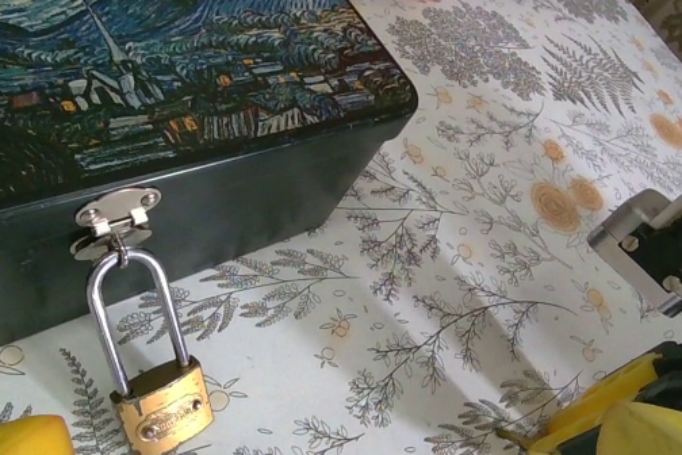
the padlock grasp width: 1 inch
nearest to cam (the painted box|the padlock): the painted box
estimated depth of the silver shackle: 6 inches
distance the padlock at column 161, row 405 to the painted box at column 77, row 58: 4 inches
